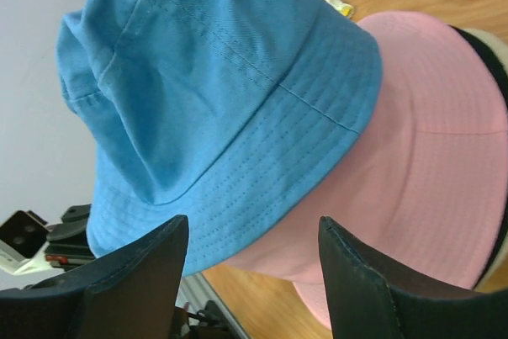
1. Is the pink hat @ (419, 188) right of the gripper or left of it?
right
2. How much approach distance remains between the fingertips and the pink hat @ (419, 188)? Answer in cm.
~4.3cm
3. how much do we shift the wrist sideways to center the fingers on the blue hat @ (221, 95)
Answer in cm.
left 1.9cm
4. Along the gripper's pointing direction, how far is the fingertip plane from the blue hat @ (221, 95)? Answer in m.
~0.072m
